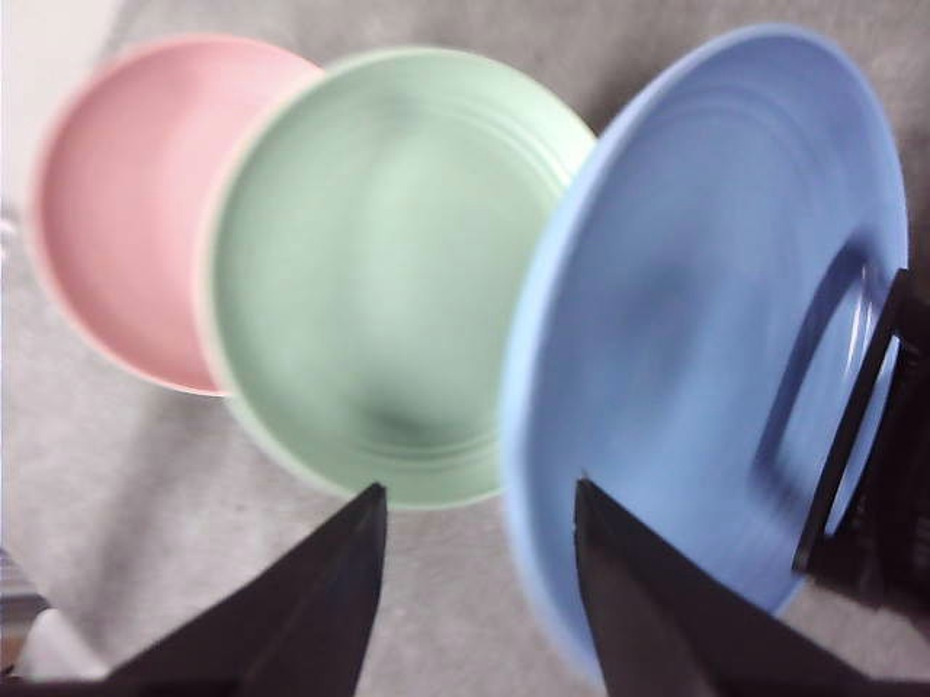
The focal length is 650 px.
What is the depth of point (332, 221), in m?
0.293
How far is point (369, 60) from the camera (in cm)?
26.3
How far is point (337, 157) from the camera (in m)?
0.285
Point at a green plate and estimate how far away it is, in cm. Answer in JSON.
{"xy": [382, 217], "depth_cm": 30.5}
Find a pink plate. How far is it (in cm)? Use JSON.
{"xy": [140, 148], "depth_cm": 38.0}
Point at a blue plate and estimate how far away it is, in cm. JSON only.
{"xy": [721, 250], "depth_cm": 21.4}
